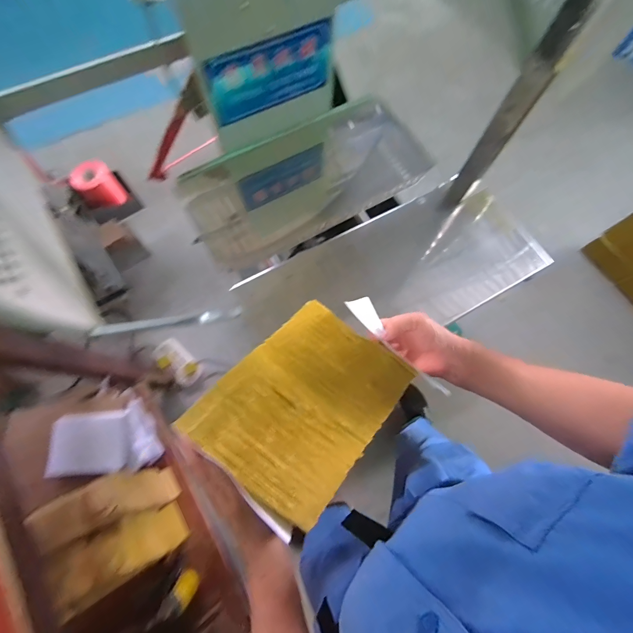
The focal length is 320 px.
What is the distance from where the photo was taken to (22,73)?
2.081 ft

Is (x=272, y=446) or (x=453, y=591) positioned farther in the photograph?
(x=272, y=446)

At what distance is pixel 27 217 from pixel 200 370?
0.86 m

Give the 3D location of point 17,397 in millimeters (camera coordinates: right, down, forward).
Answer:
(-974, 263, 1038)

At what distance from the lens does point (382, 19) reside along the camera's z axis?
5.651ft

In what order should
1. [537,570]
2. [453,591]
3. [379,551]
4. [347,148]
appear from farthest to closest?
[347,148] → [379,551] → [453,591] → [537,570]

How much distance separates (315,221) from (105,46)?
22.95 inches

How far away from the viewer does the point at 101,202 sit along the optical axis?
127.8 cm

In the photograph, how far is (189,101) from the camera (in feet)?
1.90

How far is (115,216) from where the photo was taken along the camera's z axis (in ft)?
4.39

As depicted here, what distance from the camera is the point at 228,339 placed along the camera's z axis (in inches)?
53.58

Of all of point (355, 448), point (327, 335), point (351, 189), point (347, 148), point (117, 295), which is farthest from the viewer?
point (117, 295)

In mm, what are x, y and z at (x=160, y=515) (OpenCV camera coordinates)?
(-362, 461, 738)

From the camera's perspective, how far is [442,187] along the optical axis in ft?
2.38

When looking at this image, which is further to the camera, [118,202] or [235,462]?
[118,202]

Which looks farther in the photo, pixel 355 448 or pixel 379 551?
pixel 355 448

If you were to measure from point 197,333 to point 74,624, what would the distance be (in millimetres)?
905

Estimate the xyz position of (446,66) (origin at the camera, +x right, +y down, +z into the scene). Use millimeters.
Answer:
(623, -1193, 1523)

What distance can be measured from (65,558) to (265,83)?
3.129ft

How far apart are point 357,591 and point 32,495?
89.5 cm

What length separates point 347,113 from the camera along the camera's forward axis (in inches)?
27.21

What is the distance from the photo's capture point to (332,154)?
2.526 ft

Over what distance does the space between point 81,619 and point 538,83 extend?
1.21 meters
